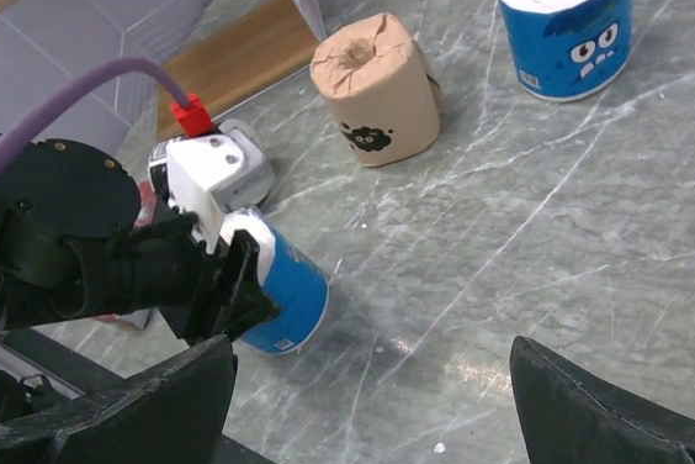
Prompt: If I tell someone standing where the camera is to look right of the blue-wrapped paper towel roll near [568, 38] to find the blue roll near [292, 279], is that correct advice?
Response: No

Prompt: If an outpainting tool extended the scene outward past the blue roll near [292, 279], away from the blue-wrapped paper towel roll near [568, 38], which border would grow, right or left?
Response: Left

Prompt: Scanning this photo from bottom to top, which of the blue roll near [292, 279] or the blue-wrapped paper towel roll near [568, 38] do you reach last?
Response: The blue-wrapped paper towel roll

